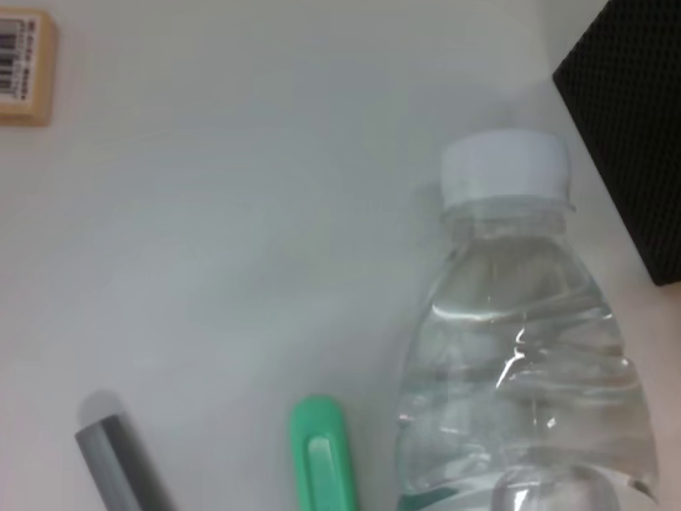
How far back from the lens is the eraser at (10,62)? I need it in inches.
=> I'd say 8.4 inches.
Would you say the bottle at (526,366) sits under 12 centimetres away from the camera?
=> No
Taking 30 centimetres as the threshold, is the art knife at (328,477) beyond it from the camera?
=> No
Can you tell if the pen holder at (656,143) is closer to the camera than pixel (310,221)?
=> Yes
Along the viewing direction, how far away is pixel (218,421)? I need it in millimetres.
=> I'd say 209 millimetres.
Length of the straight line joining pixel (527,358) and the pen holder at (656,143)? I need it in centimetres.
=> Roughly 6.2 centimetres in a straight line.
